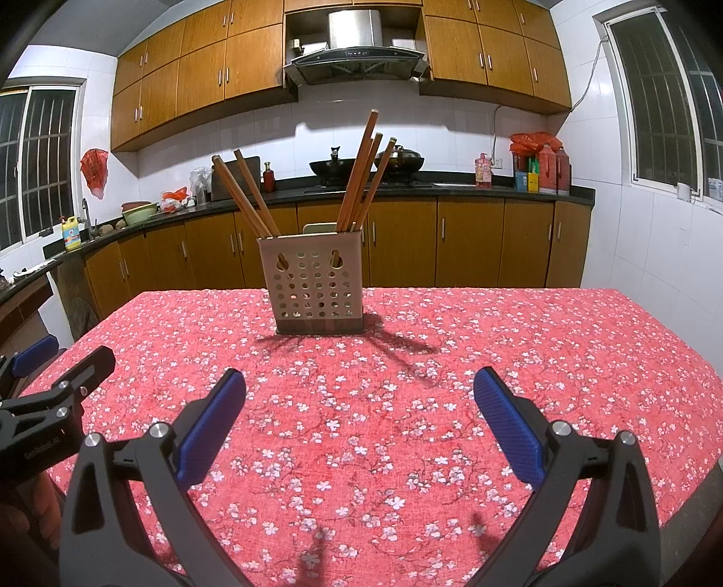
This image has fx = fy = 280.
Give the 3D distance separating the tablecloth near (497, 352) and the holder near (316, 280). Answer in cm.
Approximately 25.4cm.
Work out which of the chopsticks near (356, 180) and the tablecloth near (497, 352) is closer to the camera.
The chopsticks is nearer.
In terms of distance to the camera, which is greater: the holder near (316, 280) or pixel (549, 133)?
Pixel (549, 133) is the farther one.
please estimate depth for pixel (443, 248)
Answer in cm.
Close to 149.9cm.
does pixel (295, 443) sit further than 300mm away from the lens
No.
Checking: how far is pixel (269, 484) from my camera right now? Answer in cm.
It's 17.5cm away.
